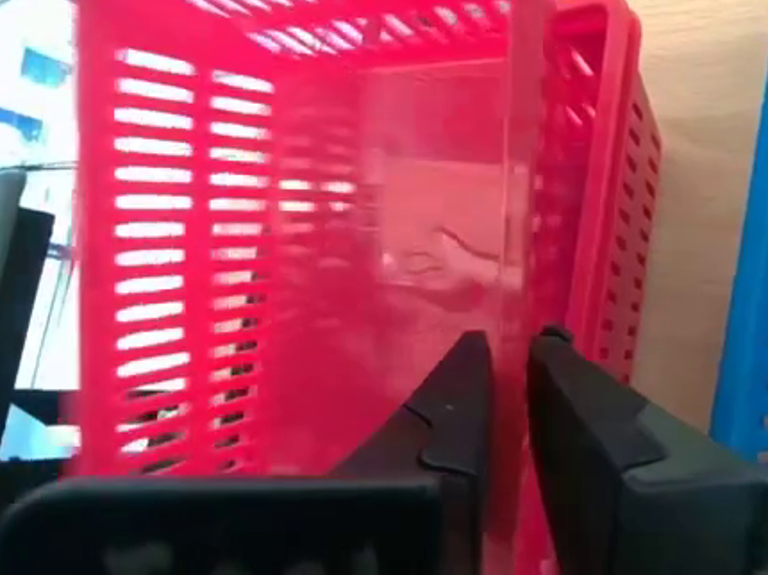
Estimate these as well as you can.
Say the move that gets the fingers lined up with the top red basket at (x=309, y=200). 0.061 m left, 0.002 m up.
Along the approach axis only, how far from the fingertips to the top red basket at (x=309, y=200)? 0.102 m.
